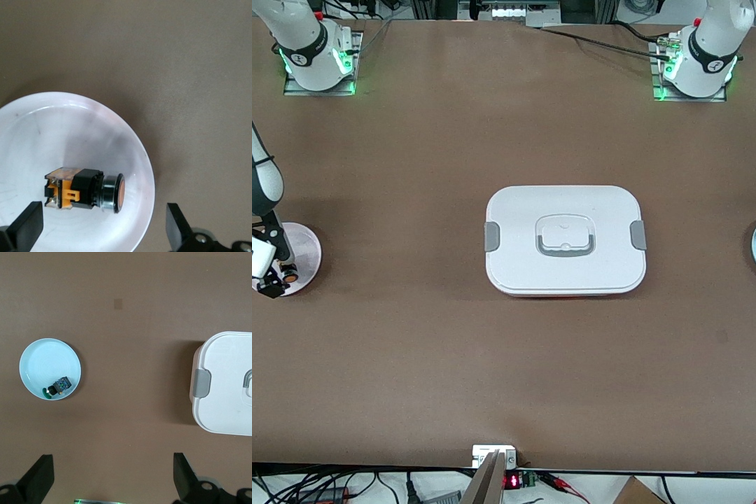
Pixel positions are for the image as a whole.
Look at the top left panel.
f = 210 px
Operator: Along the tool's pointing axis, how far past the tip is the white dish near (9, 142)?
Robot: Close to 58 millimetres.
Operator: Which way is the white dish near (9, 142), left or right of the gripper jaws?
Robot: Left.
